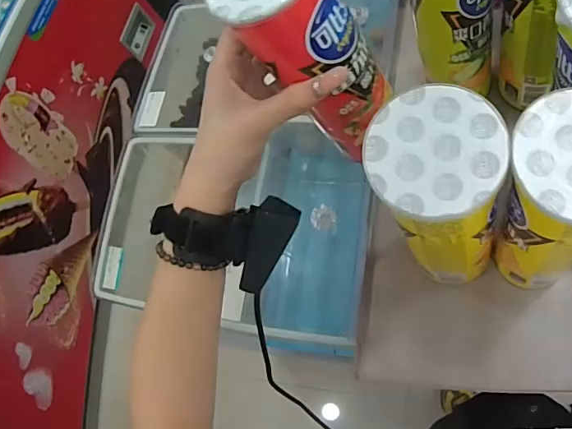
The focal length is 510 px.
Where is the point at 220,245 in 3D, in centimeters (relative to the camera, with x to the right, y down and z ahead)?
(-4.6, 2.2, 35.3)

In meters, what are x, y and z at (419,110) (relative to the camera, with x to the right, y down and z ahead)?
(0.066, -0.052, 0.242)

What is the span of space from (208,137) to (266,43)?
7.9 cm

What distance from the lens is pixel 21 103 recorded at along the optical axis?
1.269 metres

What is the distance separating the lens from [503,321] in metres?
0.388

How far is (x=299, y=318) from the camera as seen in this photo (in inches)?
30.92

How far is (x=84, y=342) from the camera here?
1538 mm

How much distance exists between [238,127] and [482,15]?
0.195 metres

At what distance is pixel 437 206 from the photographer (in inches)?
8.79

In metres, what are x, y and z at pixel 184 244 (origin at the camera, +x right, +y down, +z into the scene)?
(-0.070, 0.021, 0.343)

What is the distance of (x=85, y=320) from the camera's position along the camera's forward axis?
1.558 metres

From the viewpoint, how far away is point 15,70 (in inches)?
48.86

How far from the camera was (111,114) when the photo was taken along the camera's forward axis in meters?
1.648

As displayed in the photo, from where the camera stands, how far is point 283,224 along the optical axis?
1.204 ft
